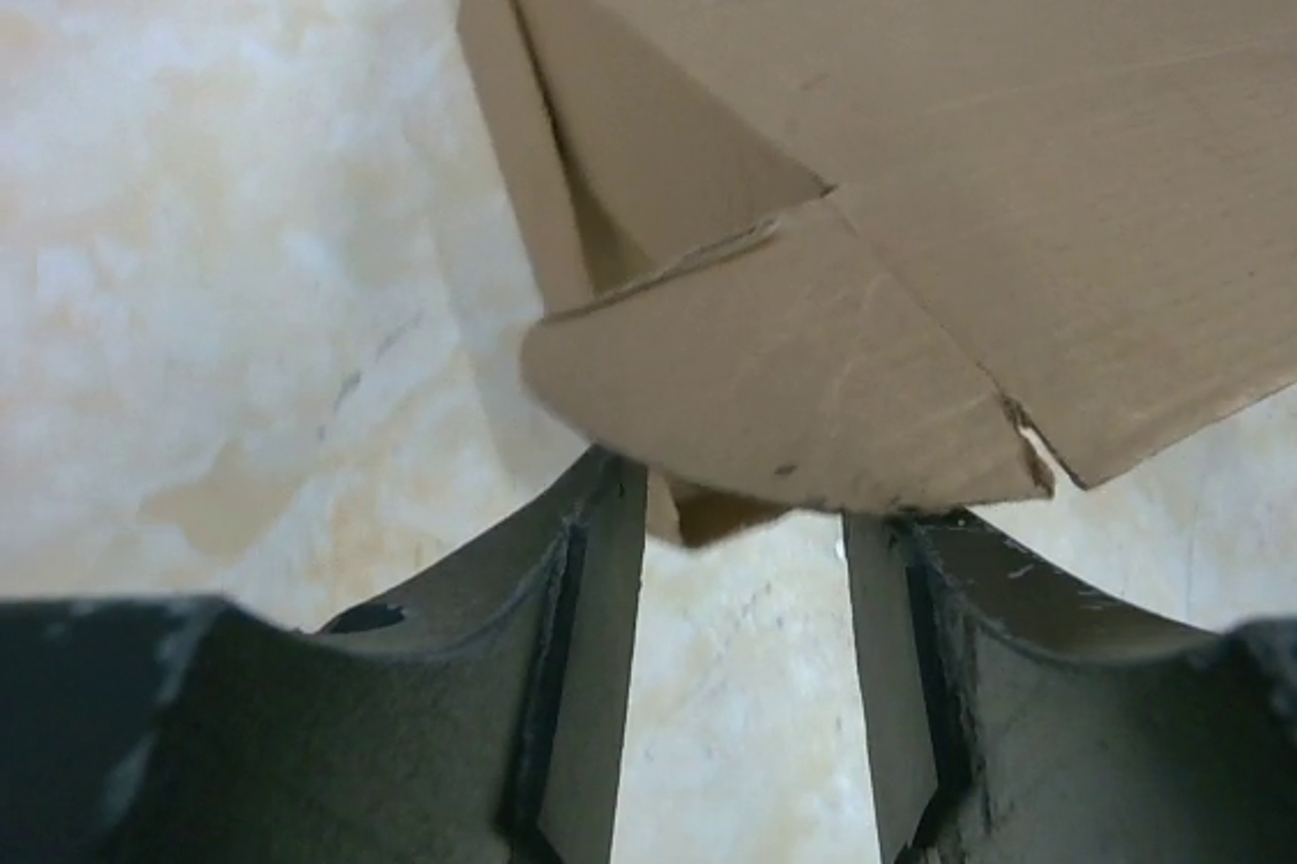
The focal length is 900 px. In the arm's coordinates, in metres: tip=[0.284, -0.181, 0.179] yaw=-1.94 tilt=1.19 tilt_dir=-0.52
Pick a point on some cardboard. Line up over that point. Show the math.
Cardboard: pixel (899, 176)
Where the gripper would land: (754, 444)
Error right in the image ≈ 0.020 m
Error up in the image ≈ 0.044 m
Image right, in the arm's axes = (cos(yaw), sin(yaw)) = (cos(-1.94), sin(-1.94)) = (-0.361, -0.933)
Image up, in the arm's axes = (-sin(yaw), cos(yaw)) = (0.933, -0.361)
Move = error right · image right + error up · image up = 0.020 · (-0.361, -0.933) + 0.044 · (0.933, -0.361) = (0.034, -0.035) m
Goal = tip + move = (0.284, -0.181) + (0.034, -0.035) = (0.318, -0.216) m
Distance to move = √(0.034² + (-0.035)²) = 0.049 m
Lined up before the move (within 0.02 m)? 0.049 ≥ 0.02, so no
